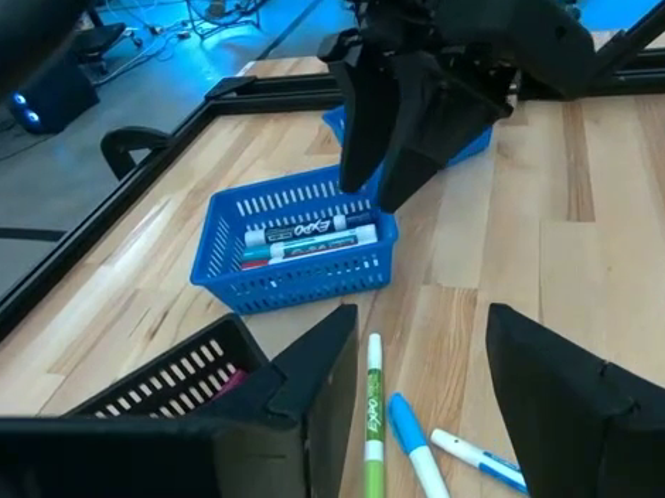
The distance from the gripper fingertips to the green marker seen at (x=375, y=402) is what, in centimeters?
19.1

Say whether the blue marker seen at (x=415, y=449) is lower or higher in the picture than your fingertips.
lower

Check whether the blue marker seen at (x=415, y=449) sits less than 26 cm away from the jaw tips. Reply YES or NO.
YES

